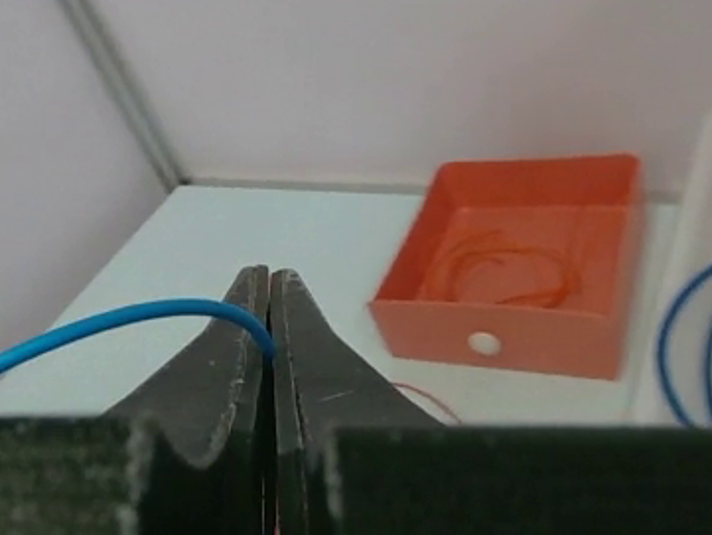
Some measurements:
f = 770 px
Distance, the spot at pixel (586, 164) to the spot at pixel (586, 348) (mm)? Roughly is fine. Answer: 195 millimetres
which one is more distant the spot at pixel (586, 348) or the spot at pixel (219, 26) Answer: The spot at pixel (219, 26)
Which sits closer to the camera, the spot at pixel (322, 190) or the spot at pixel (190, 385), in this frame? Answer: The spot at pixel (190, 385)
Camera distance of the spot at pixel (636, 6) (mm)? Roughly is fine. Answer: 616 millimetres
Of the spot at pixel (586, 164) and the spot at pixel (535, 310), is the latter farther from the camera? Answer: No
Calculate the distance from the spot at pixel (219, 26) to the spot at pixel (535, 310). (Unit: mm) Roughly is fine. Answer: 480 millimetres
